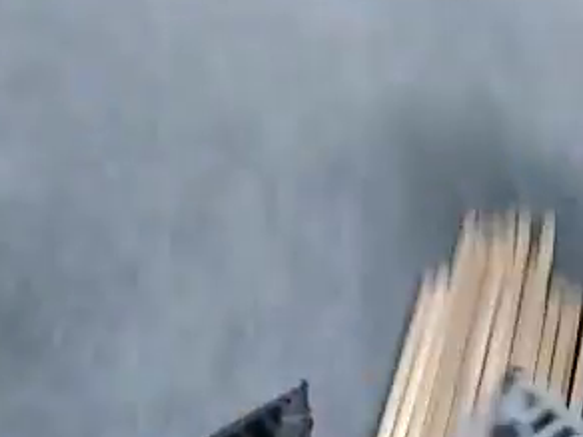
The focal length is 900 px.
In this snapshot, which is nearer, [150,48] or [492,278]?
[492,278]

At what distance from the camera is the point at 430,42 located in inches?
17.15

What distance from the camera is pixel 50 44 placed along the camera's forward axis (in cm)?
47.7

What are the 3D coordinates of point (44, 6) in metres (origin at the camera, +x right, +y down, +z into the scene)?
(-0.127, -0.109, 0.490)

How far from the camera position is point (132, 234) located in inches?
16.42

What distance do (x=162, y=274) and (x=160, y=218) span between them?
0.028 meters

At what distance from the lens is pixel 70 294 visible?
1.341 feet

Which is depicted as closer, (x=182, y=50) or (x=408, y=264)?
(x=408, y=264)

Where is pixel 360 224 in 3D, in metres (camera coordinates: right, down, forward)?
(0.030, 0.003, 0.398)

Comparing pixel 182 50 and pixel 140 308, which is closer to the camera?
pixel 140 308

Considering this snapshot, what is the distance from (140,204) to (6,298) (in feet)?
0.237

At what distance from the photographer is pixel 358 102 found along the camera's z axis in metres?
0.427

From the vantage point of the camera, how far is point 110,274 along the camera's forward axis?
1.345 feet

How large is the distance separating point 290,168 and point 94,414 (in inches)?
5.43

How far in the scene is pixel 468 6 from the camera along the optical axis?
17.34 inches

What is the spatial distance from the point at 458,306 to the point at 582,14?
160mm

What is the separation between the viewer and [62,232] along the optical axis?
0.425m

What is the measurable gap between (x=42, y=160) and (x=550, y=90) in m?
0.242

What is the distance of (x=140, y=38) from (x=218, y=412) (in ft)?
0.662

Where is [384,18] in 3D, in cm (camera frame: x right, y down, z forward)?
(4.6, -9.8, 44.7)

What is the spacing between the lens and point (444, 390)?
13.99 inches
